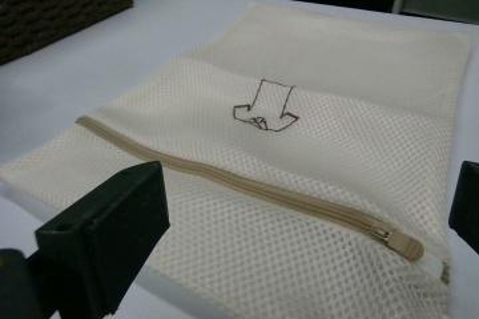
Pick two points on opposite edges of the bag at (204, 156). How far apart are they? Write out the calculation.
Real span ≈ 30.3 cm
Opposite edges: (51, 142), (444, 178)
Apparent span = sqrt((444 - 51)^2 + (178 - 142)^2) = 395 px
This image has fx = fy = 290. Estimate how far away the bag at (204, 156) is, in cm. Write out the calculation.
Distance from the camera = focal length * real span / apparent span = 290 * 30.3 / 395 = 22.2 cm
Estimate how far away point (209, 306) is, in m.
0.15
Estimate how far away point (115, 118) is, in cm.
24.3
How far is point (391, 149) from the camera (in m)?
0.22
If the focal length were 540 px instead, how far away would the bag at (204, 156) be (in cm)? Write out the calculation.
Distance from the camera = focal length * real span / apparent span = 540 * 30.3 / 395 = 41.4 cm
